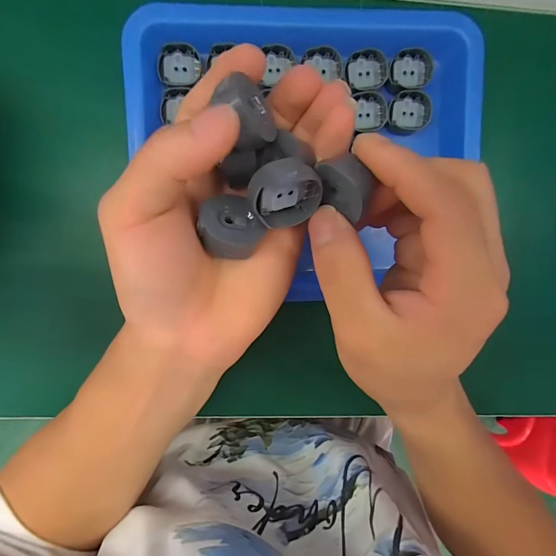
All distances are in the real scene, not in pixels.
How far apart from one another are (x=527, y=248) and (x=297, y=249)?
37.9 centimetres

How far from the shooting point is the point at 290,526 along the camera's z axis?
23.7cm

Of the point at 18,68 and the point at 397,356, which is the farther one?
the point at 18,68

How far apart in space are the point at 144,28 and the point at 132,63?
0.020 metres

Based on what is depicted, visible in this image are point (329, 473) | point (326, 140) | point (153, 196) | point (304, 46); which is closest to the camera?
point (153, 196)

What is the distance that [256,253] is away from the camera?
0.520 feet

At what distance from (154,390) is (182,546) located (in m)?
0.083

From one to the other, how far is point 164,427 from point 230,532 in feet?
0.223

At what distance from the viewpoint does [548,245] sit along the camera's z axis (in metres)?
0.387

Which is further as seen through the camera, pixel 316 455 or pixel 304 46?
pixel 316 455

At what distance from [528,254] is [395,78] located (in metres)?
0.302

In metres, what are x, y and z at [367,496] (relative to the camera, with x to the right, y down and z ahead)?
(0.058, 0.142, 0.228)

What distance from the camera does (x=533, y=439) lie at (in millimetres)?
623

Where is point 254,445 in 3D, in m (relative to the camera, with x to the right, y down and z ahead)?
(-0.019, 0.138, 0.290)

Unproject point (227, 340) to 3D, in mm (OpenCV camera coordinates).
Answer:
(-23, 28, 159)

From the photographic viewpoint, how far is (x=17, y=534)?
0.206 m

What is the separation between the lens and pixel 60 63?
0.936 ft

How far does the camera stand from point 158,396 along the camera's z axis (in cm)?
17.1

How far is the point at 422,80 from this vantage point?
237 millimetres

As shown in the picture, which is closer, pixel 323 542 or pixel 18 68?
pixel 323 542

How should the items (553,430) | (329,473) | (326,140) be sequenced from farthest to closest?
(553,430) → (329,473) → (326,140)

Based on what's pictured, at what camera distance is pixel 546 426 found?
23.58 inches
